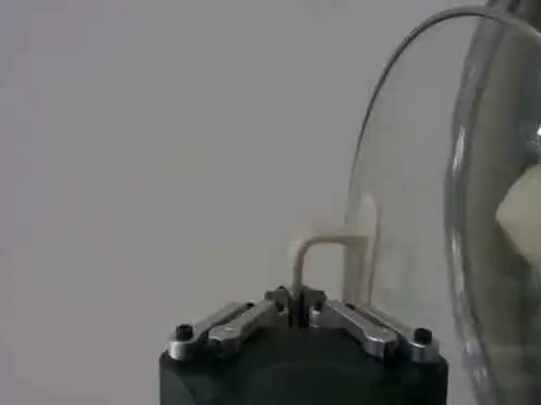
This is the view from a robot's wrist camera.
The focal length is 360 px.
What depth would a depth sensor at the camera report for the spot at (248, 271)? A rough figure will do.
Looking through the camera, the spot at (248, 271) is about 0.56 m away.
What depth would a depth sensor at the camera report for the spot at (3, 294)? A rough figure will do.
Looking through the camera, the spot at (3, 294) is about 0.63 m away.
What depth would a depth sensor at the camera report for the spot at (93, 149)? A rough figure will do.
Looking through the camera, the spot at (93, 149) is about 0.57 m away.
What depth would a depth sensor at the camera report for the spot at (206, 225)? A rough figure will do.
Looking through the camera, the spot at (206, 225) is about 0.56 m away.
What depth would a depth sensor at the camera report for the spot at (92, 98)? A rough figure will do.
Looking through the camera, the spot at (92, 98) is about 0.55 m away.
